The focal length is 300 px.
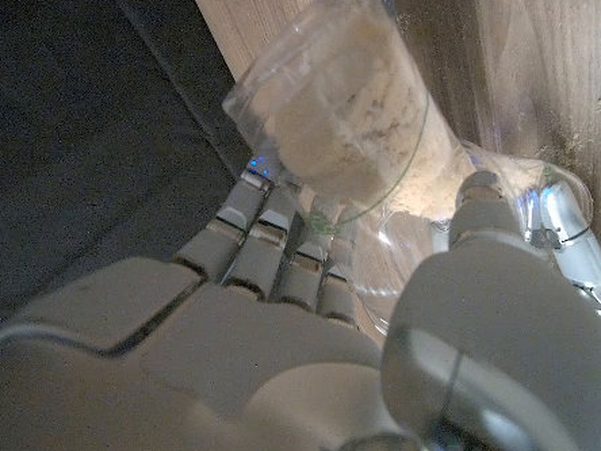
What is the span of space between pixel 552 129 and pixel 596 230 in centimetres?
9.9

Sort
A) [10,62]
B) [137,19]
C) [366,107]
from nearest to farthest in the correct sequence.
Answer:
1. [366,107]
2. [10,62]
3. [137,19]

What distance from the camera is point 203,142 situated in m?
0.450

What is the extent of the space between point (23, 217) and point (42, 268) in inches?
2.06

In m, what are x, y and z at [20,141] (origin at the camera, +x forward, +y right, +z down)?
(0.339, -0.282, -0.078)

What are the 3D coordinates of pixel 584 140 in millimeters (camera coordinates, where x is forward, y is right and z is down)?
(217, 223, -62)

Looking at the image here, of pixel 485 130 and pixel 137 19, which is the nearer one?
pixel 485 130

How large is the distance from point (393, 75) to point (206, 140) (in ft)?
1.291

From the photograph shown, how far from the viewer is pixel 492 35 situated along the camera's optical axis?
0.222m

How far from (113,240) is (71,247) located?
39mm

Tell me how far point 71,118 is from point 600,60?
0.487 meters

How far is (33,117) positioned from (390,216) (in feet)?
1.306

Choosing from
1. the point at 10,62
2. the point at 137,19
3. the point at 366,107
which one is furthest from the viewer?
the point at 137,19

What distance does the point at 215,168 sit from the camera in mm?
461

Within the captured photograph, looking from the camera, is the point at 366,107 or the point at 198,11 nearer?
the point at 366,107

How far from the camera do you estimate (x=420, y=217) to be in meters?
0.114

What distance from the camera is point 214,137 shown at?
1.503 ft

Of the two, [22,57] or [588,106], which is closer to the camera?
[588,106]

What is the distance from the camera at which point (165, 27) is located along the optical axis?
1.370 ft

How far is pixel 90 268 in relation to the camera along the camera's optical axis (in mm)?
373

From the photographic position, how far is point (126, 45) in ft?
1.286

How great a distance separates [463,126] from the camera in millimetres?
273

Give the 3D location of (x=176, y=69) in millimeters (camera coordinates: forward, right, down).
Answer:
(425, -162, -191)
